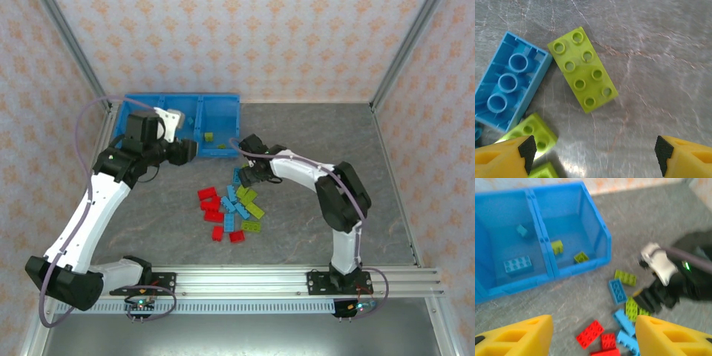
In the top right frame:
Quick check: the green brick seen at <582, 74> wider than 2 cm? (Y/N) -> Y
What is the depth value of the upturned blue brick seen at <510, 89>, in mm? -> I'd estimate 104 mm.
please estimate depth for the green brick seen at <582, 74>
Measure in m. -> That's 0.116 m.
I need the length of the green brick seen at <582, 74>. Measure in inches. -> That's around 2.5 in.
